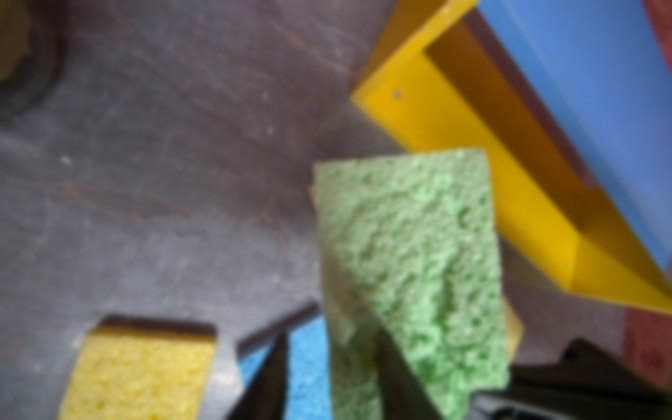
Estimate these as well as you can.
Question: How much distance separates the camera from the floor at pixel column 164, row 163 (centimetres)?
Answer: 17.8

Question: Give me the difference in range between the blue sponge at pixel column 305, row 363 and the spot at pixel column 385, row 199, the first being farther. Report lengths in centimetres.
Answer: 11.0

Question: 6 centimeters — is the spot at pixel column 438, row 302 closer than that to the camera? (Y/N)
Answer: N

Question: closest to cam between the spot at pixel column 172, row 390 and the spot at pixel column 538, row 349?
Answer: spot at pixel column 172, row 390

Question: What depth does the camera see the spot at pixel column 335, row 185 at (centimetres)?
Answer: 8.9

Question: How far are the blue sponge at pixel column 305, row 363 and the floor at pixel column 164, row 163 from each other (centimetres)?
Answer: 18.8

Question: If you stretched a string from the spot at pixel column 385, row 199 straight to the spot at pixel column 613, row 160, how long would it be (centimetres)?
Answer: 22.2

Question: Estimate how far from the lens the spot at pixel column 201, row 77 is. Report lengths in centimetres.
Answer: 19.2

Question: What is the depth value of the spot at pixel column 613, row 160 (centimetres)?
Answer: 18.4

